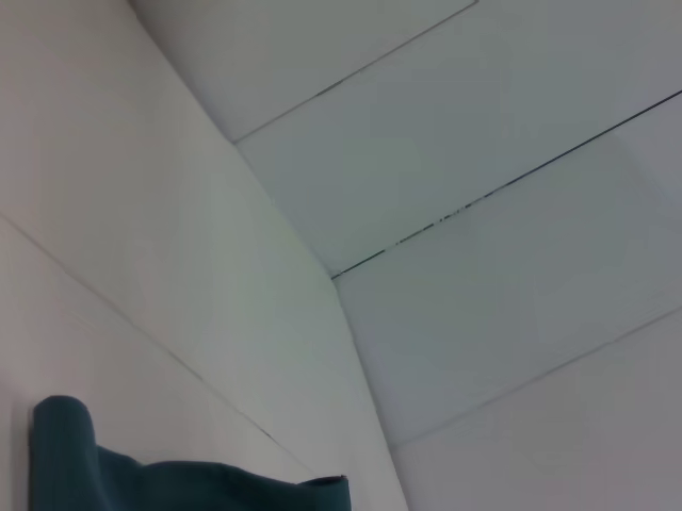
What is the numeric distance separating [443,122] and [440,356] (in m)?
0.401

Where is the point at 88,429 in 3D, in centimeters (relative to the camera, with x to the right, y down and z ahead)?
(-11.6, 8.0, 31.0)

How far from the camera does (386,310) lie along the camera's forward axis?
121.5 cm

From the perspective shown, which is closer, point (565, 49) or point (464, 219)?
point (565, 49)

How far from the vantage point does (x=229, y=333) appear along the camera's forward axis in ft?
2.041

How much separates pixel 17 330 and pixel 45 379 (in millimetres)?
29

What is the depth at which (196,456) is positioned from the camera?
0.446 m

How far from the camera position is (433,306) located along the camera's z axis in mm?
1176

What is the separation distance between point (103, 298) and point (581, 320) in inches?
32.14

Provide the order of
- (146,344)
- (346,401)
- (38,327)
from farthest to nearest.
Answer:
1. (346,401)
2. (146,344)
3. (38,327)

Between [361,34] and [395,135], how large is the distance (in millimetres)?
198

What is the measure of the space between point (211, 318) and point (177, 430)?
0.560 ft

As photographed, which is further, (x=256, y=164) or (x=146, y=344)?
(x=256, y=164)

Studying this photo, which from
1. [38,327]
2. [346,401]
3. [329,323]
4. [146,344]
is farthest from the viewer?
[329,323]

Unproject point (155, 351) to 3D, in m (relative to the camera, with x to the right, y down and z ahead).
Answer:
(-0.127, 0.065, 0.463)

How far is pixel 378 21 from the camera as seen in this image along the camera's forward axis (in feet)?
3.144

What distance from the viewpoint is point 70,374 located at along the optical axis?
36.0 centimetres

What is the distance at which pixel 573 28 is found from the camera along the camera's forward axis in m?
1.046

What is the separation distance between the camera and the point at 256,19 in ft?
2.999

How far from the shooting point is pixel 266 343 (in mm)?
719

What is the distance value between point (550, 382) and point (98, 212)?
2.494ft

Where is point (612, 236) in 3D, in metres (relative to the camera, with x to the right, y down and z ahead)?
(0.462, -0.039, 1.090)
